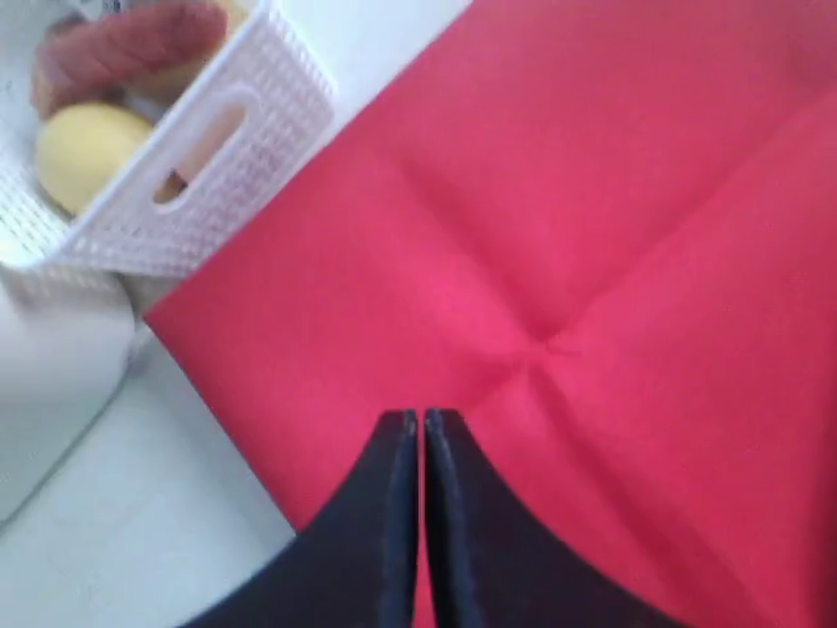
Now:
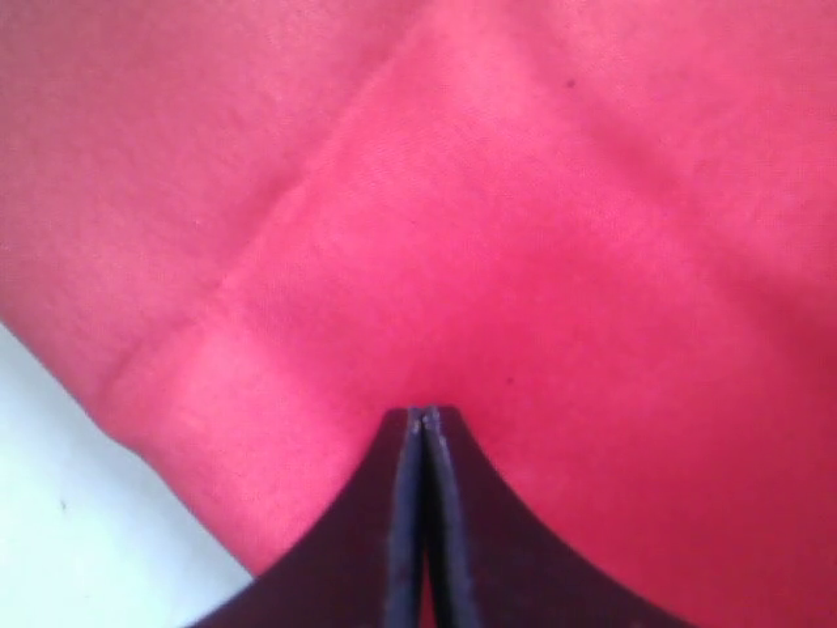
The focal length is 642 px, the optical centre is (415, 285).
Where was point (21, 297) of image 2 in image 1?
[271, 495]
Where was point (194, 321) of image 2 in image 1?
hidden
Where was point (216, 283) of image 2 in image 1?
hidden
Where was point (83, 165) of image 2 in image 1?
[311, 430]
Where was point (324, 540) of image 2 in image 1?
on the gripper
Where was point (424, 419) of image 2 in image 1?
on the gripper
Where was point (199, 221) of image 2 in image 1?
hidden
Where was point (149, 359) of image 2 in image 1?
hidden
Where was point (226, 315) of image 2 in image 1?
hidden
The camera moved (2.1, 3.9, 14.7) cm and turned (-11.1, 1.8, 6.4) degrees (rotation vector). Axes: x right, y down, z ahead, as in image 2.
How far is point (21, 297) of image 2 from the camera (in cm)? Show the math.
Same point in image 1: (271, 495)
Lens distortion: small
Corrected for the turn = (271, 495) rotated by (11.1, -1.8, -6.4) degrees = (273, 380)
Shift in x = 273 − 21 = 252 px
Pixels from centre = 273 − 415 = -142 px
Depth = (focal length × move right − pixels from centre × move ahead) / shift = (642 × 2.1 − (-142) × 14.7) / 252 = (1348.2 − (-2087.4)) / 252 = 3435.6 / 252 = 13.6 cm
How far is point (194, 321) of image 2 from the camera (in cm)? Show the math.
Same point in image 1: hidden, so can't triangulate
Depth by eye ≈ 13.5 cm
